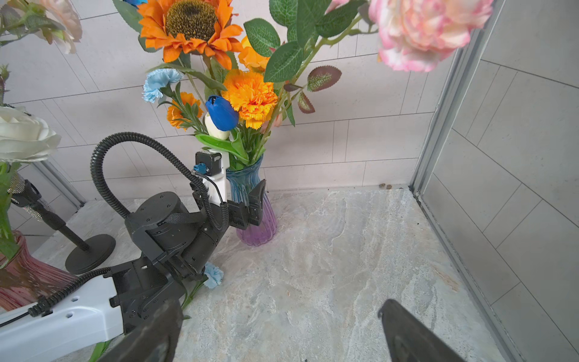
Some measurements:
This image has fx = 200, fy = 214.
Operator: Now determine: the tulip at pixel <222, 113> or pixel <327, 226>, which is farther from the camera?
[A] pixel <327, 226>
[B] the tulip at pixel <222, 113>
Robot: A
Operator: distance from camera to the vase at pixel <257, 231>?
[A] 49.9 cm
[B] 33.6 cm
[C] 22.6 cm
[D] 74.1 cm
Robot: A
Operator: Say whether pixel <234, 117> sits closer to the lens than pixel <426, 320> does.
[A] No
[B] Yes
Robot: B
Operator: Which of pixel <154, 270> and pixel <238, 182> is at the greater distance from the camera?
[A] pixel <238, 182>
[B] pixel <154, 270>
Robot: A
Operator: does pixel <505, 301> sit closer to the lens than pixel <121, 301> does
[A] No
[B] Yes
Robot: A
